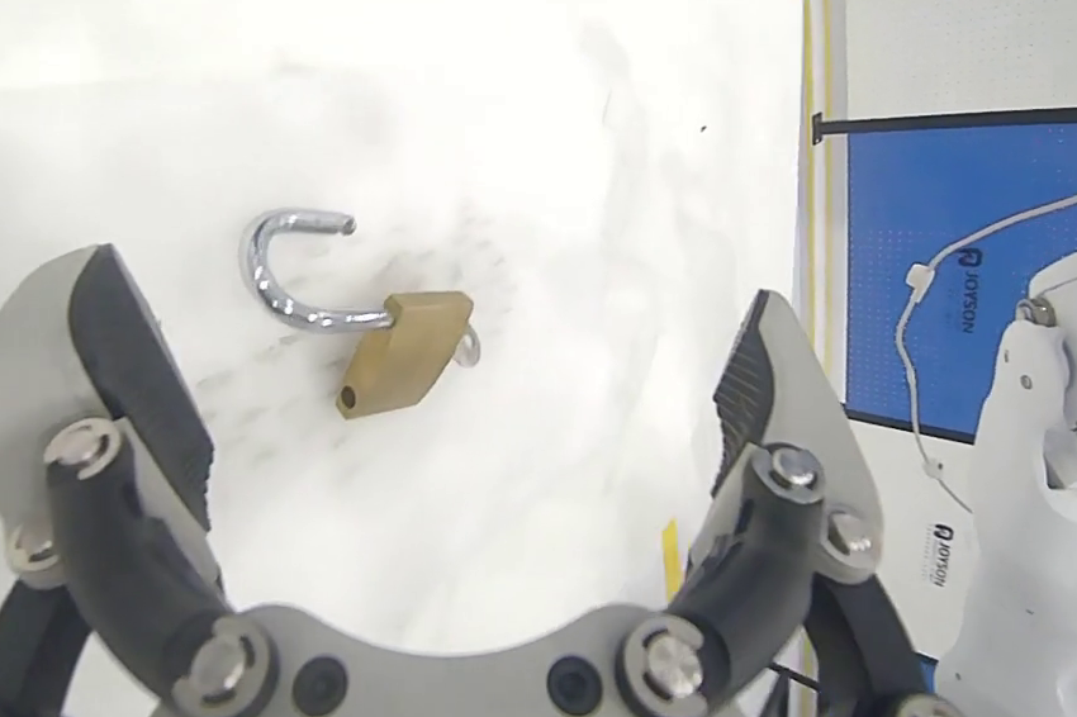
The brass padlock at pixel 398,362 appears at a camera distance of 0.191 m.
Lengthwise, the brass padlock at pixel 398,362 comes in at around 0.048 m.
